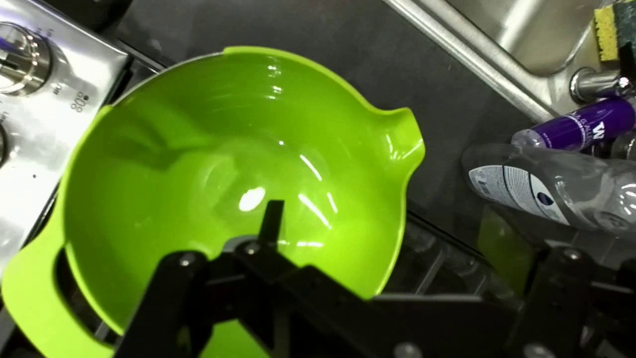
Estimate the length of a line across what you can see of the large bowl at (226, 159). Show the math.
Actual size ≈ 21.6 cm
Opposite edges: (43, 230), (424, 144)
Size in pixels = sqrt((424 - 43)^2 + (230 - 144)^2) = 391 px
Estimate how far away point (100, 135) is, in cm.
18.7
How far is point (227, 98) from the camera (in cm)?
22.7
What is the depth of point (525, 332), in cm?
7.4
